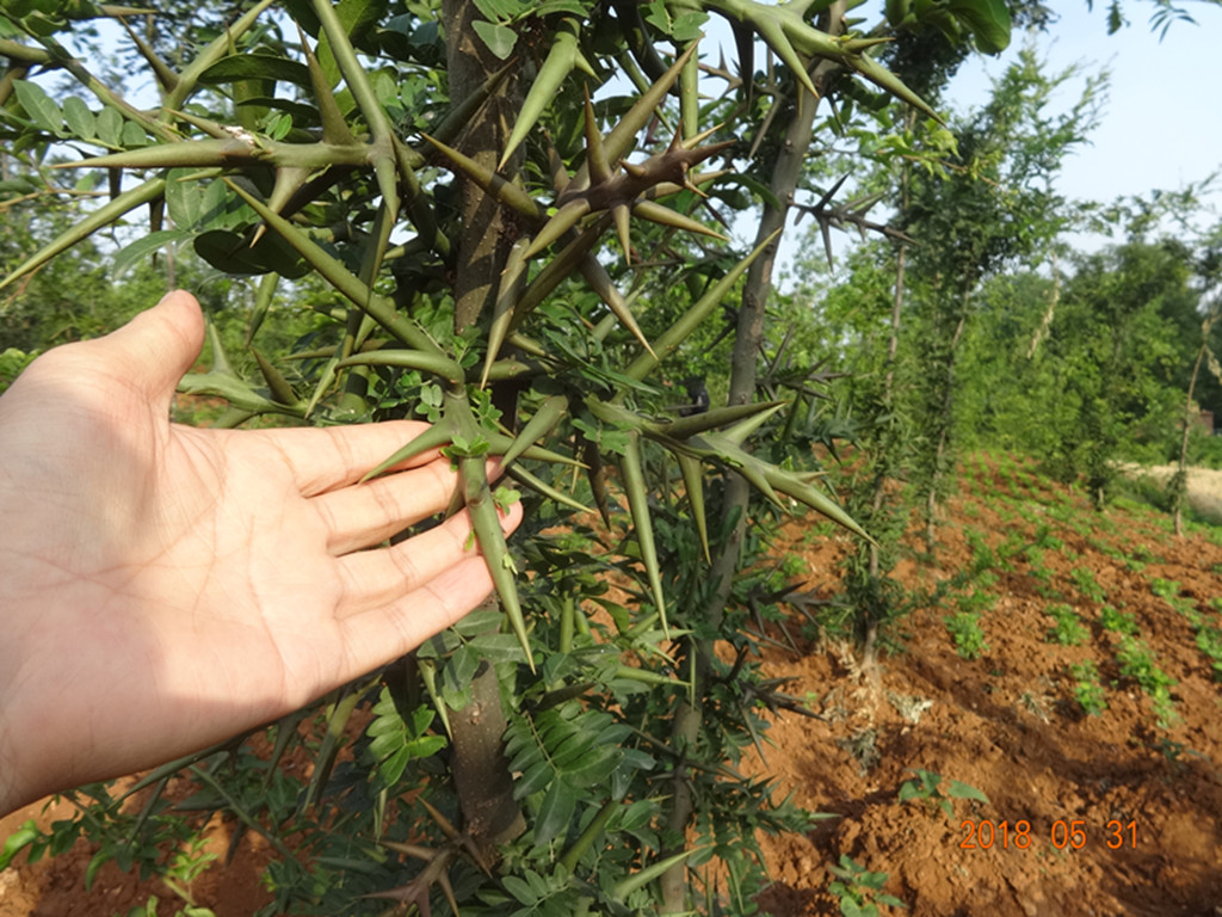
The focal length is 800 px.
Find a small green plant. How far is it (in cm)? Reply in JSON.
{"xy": [937, 792], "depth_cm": 128.4}
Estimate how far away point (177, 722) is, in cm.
42.9
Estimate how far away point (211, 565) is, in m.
0.481
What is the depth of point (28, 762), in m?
0.394
